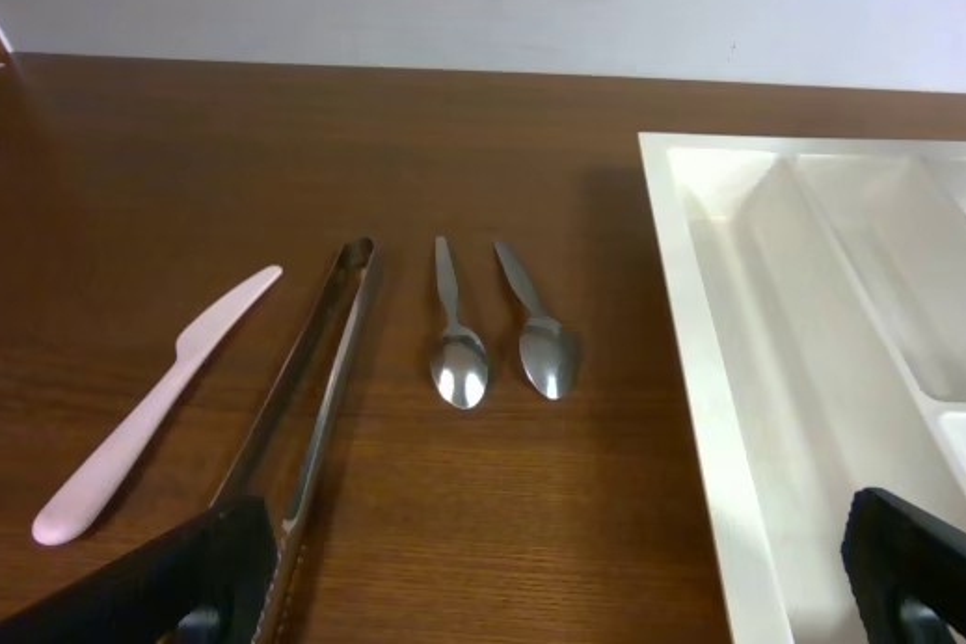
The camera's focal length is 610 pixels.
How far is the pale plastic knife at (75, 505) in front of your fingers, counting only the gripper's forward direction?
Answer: 10.9cm.
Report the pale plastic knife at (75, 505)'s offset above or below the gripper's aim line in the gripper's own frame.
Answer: Down by 10.3cm.
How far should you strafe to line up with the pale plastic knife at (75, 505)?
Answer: Left by 19.5cm.
